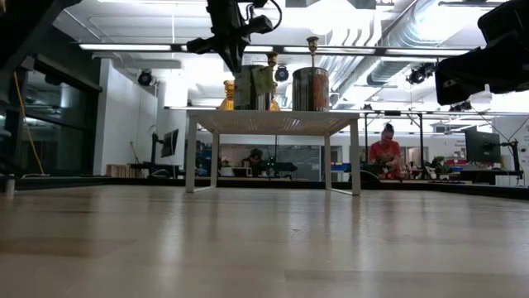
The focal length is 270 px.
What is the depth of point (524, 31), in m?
0.33
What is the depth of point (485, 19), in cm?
36.7
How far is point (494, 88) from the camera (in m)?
0.37
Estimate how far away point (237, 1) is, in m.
0.59
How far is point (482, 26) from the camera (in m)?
0.38
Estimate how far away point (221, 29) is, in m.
0.54
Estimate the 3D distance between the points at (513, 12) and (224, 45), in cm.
45.4
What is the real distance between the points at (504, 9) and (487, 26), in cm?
2.7
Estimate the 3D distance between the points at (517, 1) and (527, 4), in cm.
1.3
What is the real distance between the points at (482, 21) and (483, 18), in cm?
0.4
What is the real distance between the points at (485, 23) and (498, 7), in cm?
2.4
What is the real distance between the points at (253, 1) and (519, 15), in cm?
45.4
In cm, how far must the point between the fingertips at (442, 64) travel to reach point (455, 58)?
1.4
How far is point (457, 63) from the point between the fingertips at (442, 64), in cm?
1.5
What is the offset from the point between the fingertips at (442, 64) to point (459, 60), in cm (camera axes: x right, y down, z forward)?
1.6, -0.4, -0.6
